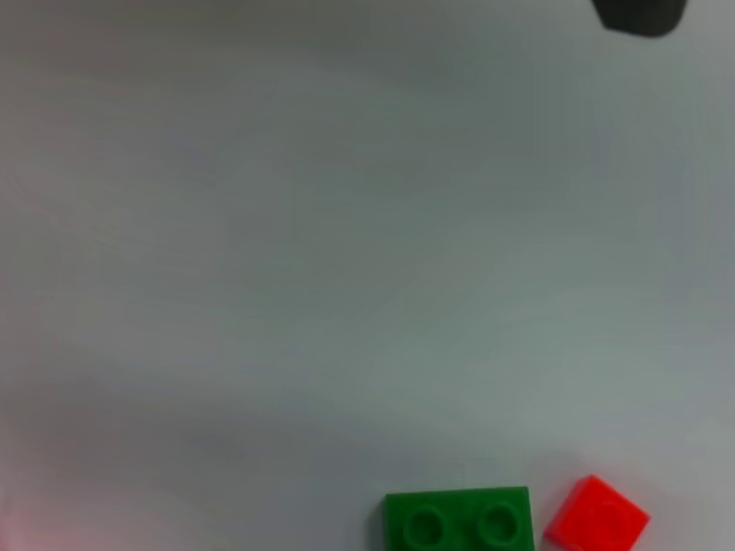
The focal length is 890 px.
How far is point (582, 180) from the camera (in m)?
0.218
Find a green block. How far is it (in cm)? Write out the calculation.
Location: (458, 528)
Edge pixels: (384, 533), (531, 523)
Apparent span = sqrt((531 - 384)^2 + (533 - 523)^2) = 147 px
Physical span: about 3.1 cm
Distance from the camera = focal length * physical span / apparent span = 890 * 3.1 / 147 = 18.8 cm
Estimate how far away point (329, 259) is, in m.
0.209
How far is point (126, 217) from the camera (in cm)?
20.8
